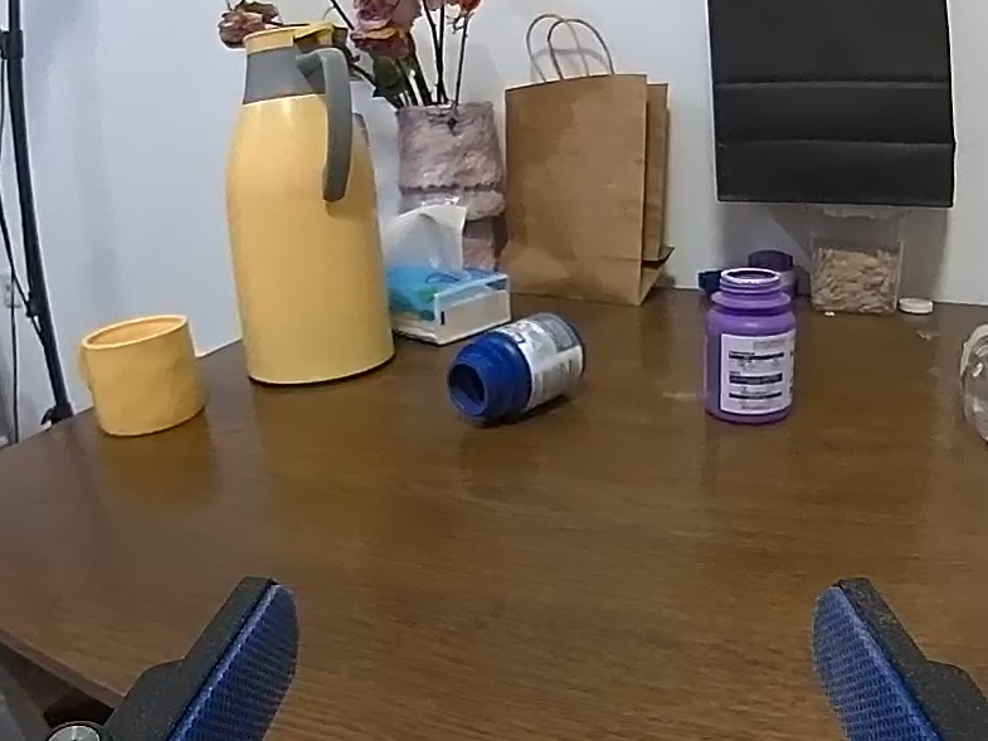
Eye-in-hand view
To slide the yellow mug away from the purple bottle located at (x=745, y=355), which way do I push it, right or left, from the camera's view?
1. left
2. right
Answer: 1
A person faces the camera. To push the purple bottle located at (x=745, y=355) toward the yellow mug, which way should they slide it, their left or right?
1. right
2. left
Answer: 1
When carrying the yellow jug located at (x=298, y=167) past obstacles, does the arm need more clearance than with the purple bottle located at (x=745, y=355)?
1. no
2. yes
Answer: 2
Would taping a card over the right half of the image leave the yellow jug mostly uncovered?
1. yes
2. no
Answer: 1
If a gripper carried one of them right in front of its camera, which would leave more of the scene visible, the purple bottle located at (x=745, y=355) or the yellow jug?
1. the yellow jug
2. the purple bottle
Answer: 2
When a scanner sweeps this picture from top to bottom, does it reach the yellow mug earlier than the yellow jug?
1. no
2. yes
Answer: 1
